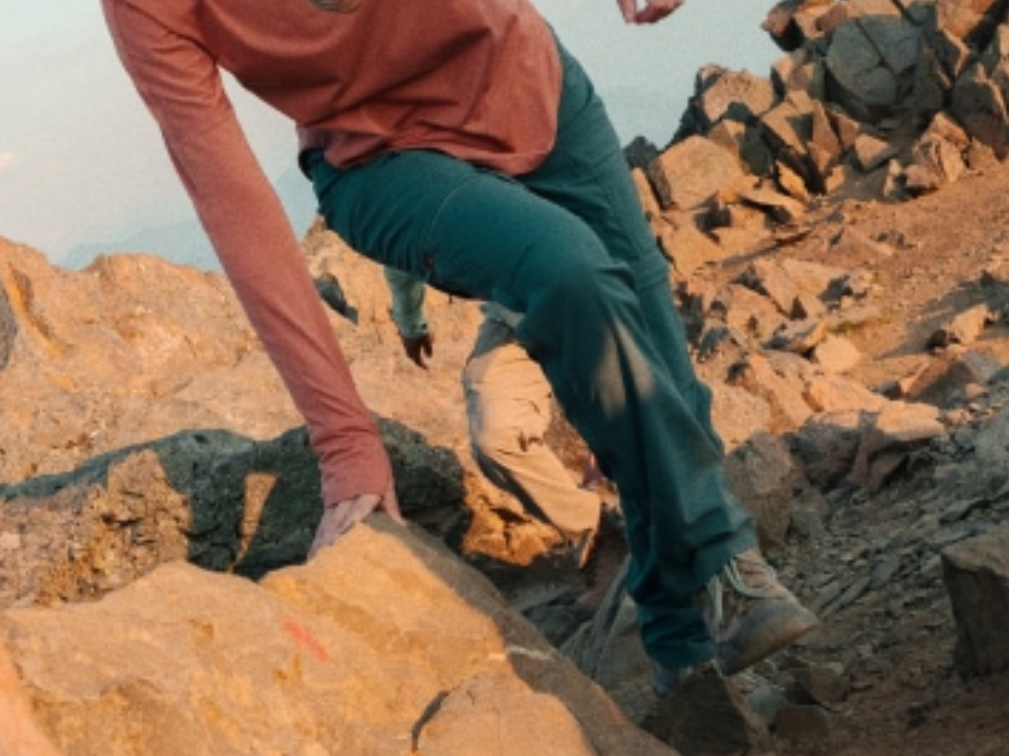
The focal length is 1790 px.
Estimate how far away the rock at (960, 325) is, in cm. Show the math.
Edges: (930, 345), (991, 315)
True span ≈ 40.0 cm
Apparent span = √((991 - 930)² + (345 - 315)²) = 68 px
Depth = focal length · true span / apparent span = 1790 · 40.0 / 68 = 1052.9 cm
